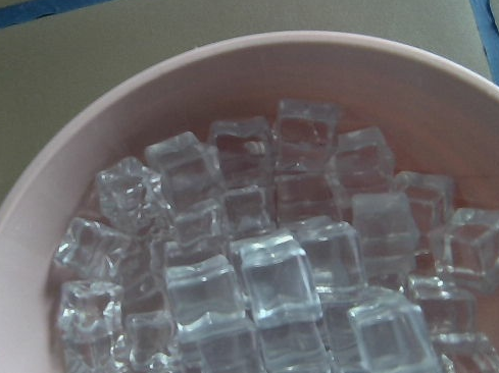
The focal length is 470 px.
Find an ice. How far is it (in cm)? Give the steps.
Position in the image: (477, 245)
Edges: (474, 209), (474, 289)
Span in the image = 289 − 209 = 80 px
Real span ≈ 2.9 cm
Distance from the camera = focal length × real span ÷ span in the image = 470 × 2.9 ÷ 80 = 17.0 cm
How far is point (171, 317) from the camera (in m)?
0.178
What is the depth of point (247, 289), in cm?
17.4
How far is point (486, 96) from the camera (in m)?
0.136
